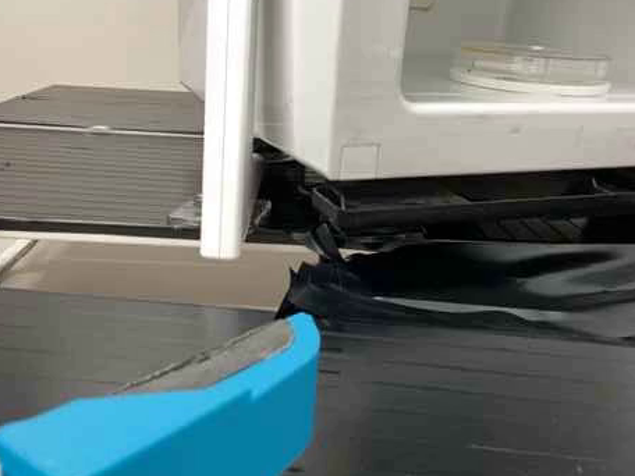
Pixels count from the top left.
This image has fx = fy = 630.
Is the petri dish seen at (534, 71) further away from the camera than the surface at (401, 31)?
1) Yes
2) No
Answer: 1
